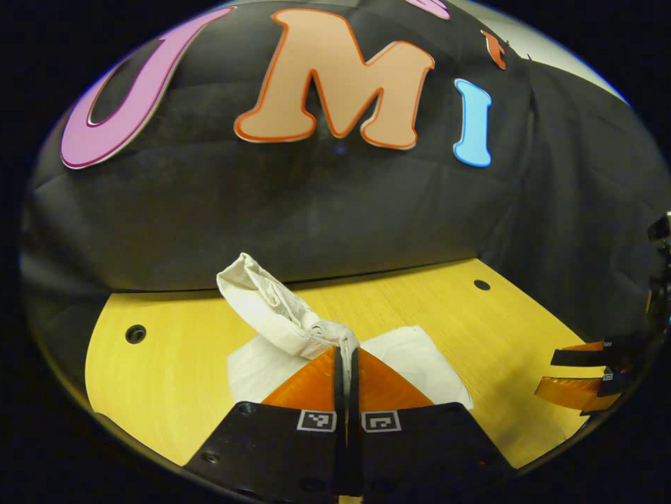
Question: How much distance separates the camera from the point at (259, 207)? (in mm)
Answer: about 324 mm

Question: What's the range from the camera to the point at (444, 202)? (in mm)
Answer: about 444 mm

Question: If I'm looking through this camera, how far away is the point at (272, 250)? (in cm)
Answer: about 37.9 cm

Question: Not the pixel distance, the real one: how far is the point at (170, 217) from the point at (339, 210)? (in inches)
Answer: about 11.0 in

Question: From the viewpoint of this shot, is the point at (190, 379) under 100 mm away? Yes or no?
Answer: no

